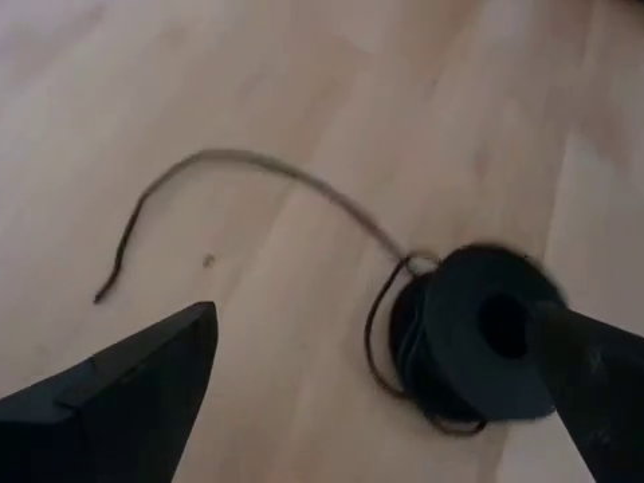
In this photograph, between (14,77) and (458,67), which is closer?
(14,77)

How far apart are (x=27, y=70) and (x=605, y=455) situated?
265 mm

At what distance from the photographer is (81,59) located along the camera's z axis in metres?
0.220

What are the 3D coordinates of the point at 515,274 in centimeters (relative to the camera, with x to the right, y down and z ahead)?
(8.0, 1.4, 17.7)

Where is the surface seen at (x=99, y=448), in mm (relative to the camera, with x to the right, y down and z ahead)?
(-32, 30, 63)

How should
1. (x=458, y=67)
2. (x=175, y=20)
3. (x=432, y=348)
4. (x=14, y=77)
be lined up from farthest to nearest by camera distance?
(x=458, y=67) > (x=175, y=20) > (x=14, y=77) > (x=432, y=348)

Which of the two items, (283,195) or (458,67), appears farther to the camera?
(458,67)

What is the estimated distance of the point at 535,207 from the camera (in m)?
0.239

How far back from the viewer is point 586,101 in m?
0.287

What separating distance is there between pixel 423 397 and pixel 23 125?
0.212m

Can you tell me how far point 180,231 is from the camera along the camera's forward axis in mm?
192

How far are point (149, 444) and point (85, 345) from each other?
107 mm

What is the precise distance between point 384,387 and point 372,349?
16mm

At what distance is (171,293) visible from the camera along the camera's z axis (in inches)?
7.10

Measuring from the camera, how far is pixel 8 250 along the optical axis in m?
0.175

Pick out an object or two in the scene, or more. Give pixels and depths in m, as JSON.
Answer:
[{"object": "puck", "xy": [478, 342], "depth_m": 0.159}]

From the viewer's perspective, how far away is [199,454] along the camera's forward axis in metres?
0.158

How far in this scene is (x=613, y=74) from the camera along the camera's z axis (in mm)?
306
